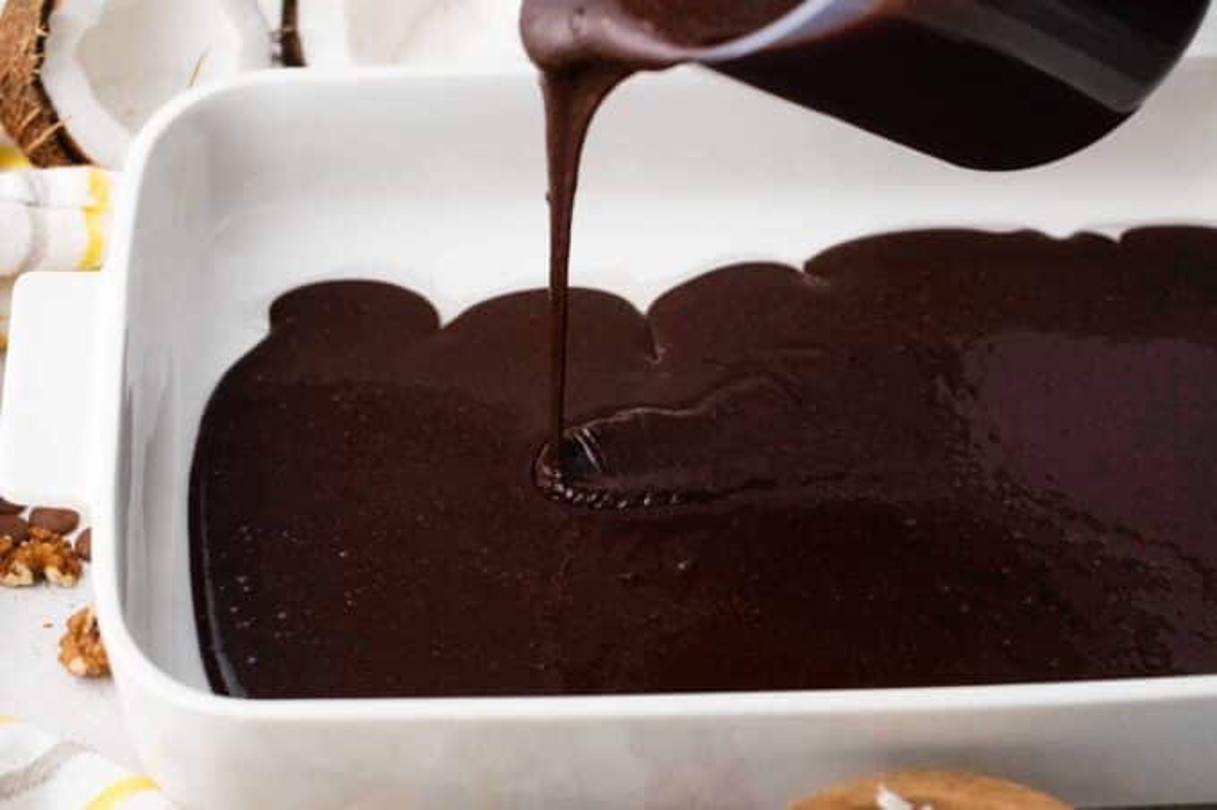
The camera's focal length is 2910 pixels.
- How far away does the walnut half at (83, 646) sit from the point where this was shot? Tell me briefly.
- It's 104.0 centimeters away.
